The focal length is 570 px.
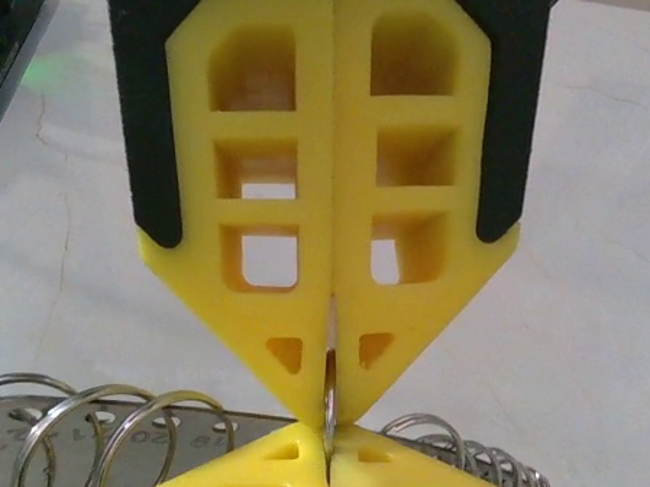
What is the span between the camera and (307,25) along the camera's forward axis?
6.5 centimetres

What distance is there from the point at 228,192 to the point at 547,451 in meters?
0.22

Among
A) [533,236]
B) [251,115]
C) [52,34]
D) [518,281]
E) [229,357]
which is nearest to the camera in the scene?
[251,115]

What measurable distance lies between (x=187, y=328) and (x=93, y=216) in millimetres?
82

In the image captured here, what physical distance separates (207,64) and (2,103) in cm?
32.2

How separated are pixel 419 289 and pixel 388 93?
27 millimetres

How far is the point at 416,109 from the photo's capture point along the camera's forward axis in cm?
7.0

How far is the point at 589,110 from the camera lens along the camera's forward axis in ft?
1.46

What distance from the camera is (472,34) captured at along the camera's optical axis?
2.69 inches

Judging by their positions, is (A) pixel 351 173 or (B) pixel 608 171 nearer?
(A) pixel 351 173

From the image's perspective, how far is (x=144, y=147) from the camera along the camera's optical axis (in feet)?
0.23

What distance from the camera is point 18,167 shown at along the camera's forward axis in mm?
298

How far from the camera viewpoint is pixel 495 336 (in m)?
0.28

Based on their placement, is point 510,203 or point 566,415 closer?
point 510,203

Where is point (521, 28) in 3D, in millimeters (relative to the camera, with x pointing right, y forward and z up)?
(24, 69, 26)

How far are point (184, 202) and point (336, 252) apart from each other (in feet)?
0.07

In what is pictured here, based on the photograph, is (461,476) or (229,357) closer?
(461,476)

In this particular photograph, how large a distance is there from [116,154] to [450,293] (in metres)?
0.28

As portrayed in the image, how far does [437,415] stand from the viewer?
0.799 ft

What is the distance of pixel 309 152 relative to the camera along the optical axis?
0.07 m

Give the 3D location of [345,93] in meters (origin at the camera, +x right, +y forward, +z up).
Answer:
(0.002, 0.069, 0.018)

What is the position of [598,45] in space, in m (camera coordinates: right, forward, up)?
(0.257, 0.534, 0.186)

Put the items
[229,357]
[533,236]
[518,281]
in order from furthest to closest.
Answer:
[533,236] > [518,281] > [229,357]
